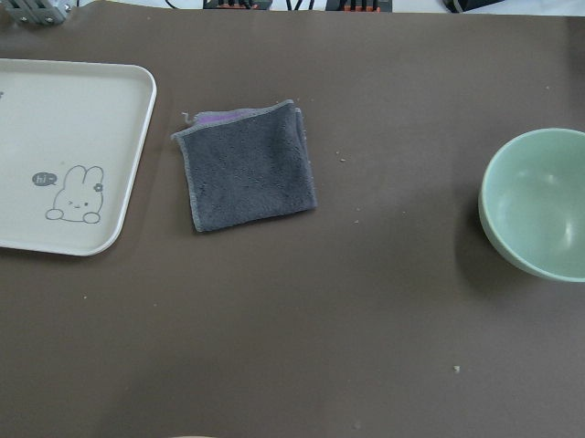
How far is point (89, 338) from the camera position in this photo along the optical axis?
0.40 meters

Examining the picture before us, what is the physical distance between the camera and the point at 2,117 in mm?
481

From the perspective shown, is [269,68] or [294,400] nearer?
[294,400]

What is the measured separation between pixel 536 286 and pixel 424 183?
13.5 cm

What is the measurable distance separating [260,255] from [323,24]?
0.916 feet

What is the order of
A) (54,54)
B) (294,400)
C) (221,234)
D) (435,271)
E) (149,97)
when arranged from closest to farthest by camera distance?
(294,400) → (435,271) → (221,234) → (149,97) → (54,54)

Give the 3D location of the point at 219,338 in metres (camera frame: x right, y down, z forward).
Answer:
(-0.067, 0.111, 0.386)

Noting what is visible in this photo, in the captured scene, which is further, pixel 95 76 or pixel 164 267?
pixel 95 76

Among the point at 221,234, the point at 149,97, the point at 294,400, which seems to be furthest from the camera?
the point at 149,97

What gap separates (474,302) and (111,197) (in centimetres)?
36.8

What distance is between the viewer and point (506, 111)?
1.425 ft

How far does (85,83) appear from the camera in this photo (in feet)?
1.59

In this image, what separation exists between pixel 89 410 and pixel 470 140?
44.2cm

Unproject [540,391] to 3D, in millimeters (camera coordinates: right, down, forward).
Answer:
(206, 145, 352)

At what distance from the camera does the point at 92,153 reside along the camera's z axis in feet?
1.49

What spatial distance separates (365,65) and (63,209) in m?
0.36

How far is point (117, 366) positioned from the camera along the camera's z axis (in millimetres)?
386

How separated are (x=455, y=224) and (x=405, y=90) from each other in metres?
0.15

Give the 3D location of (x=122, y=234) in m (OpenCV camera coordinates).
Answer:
(-0.173, 0.017, 0.426)

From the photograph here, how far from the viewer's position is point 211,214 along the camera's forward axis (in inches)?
16.20

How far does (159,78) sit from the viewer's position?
0.48 meters

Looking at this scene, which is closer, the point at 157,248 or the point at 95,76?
the point at 157,248

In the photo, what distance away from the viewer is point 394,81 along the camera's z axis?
17.94 inches
